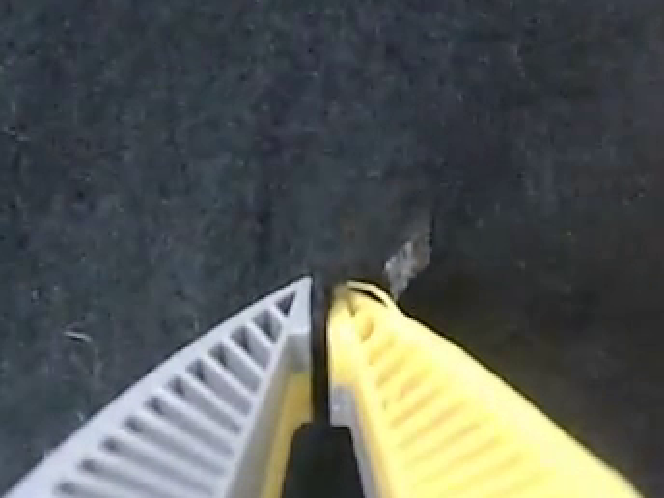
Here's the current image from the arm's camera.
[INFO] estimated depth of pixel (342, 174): 139 mm
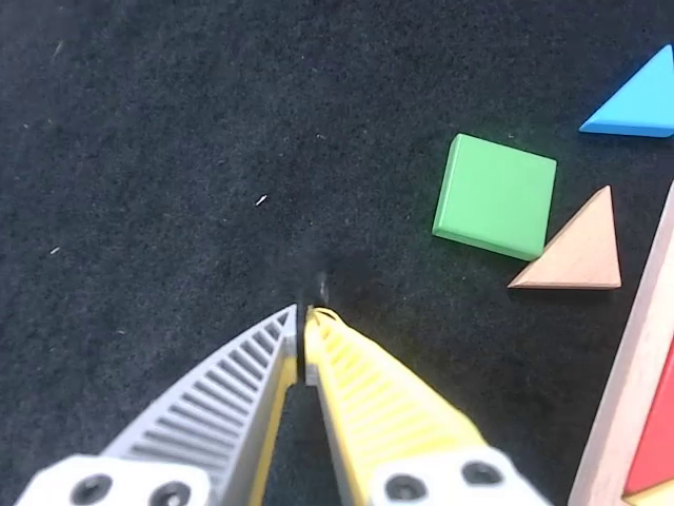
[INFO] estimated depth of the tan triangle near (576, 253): 154 mm
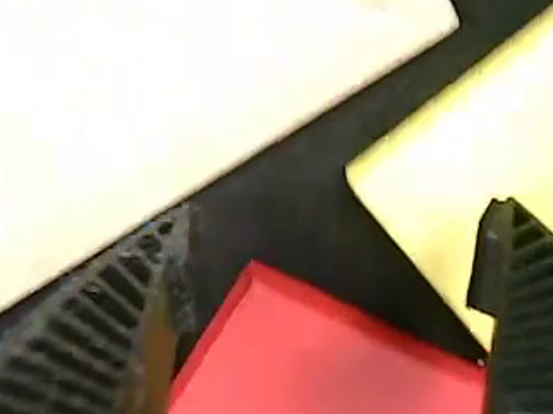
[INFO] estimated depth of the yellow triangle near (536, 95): 145 mm
